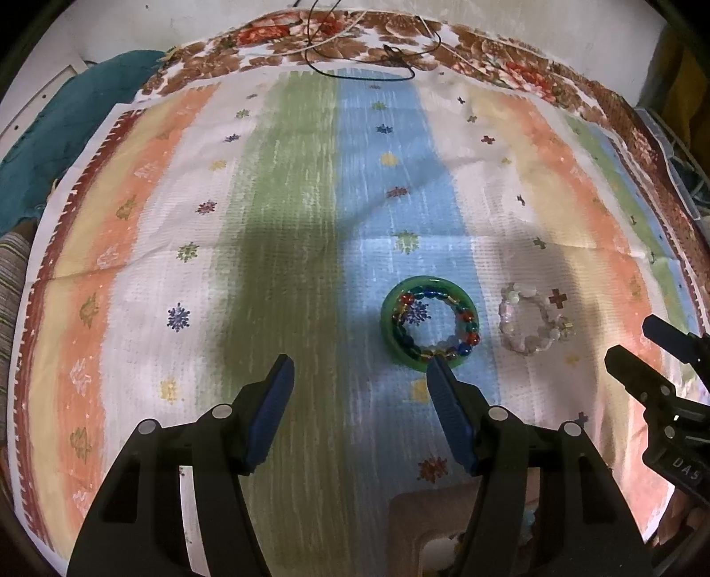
farther target (the spot at pixel 566,253, the spot at pixel 254,513):
the spot at pixel 566,253
farther target (the spot at pixel 433,430, the spot at pixel 367,126):
the spot at pixel 367,126
farther target (the spot at pixel 428,148, the spot at pixel 314,352):
the spot at pixel 428,148
the spot at pixel 399,395 depth value:
17.3cm
straight-line distance the spot at pixel 399,395 to the spot at pixel 254,513:
13.2cm
point-to-point distance the spot at pixel 428,148–the spot at pixel 433,430:
28.7cm
the spot at pixel 367,126 to the spot at pixel 566,253 dist:
27.0cm
